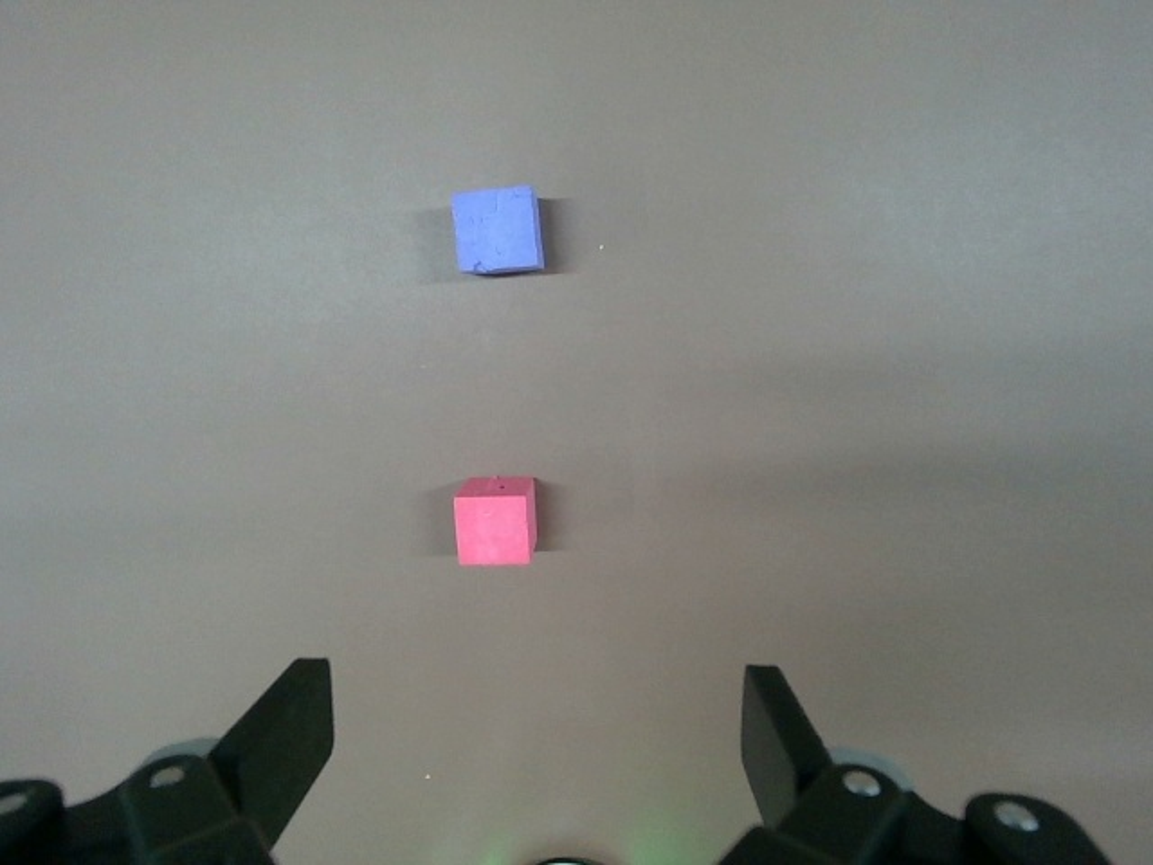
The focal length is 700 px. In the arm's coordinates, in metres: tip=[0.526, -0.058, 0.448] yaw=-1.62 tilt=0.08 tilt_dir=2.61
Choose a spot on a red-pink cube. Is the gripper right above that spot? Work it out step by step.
Red-pink cube: pixel (494, 509)
Going straight down, the gripper lands at: (589, 430)
Error right in the picture ≈ -0.077 m
Error up in the picture ≈ -0.057 m
Picture right, in the arm's axes = (cos(yaw), sin(yaw)) = (cos(-1.62), sin(-1.62)) = (-0.049, -0.999)
Picture up, in the arm's axes = (-sin(yaw), cos(yaw)) = (0.999, -0.049)
Move = error right * picture right + error up * picture up = -0.077 * (-0.049, -0.999) + (-0.057) * (0.999, -0.049) = (-0.053, 0.080) m
Target = tip + move = (0.526, -0.058) + (-0.053, 0.080) = (0.473, 0.022) m
Length of the move = sqrt((-0.053)^2 + 0.080^2) = 0.096 m
Lined up (within 0.02 m)? 0.096 >= 0.02, so no
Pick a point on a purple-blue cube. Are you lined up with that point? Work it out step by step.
Purple-blue cube: pixel (498, 220)
Going straight down, the gripper lands at: (589, 430)
Error right in the picture ≈ -0.063 m
Error up in the picture ≈ 0.170 m
Picture right, in the arm's axes = (cos(yaw), sin(yaw)) = (cos(-1.62), sin(-1.62)) = (-0.049, -0.999)
Picture up, in the arm's axes = (-sin(yaw), cos(yaw)) = (0.999, -0.049)
Move = error right * picture right + error up * picture up = -0.063 * (-0.049, -0.999) + 0.170 * (0.999, -0.049) = (0.173, 0.055) m
Target = tip + move = (0.526, -0.058) + (0.173, 0.055) = (0.699, -0.003) m
Length of the move = sqrt(0.173^2 + 0.055^2) = 0.182 m
Lined up (within 0.02 m)? 0.182 >= 0.02, so no
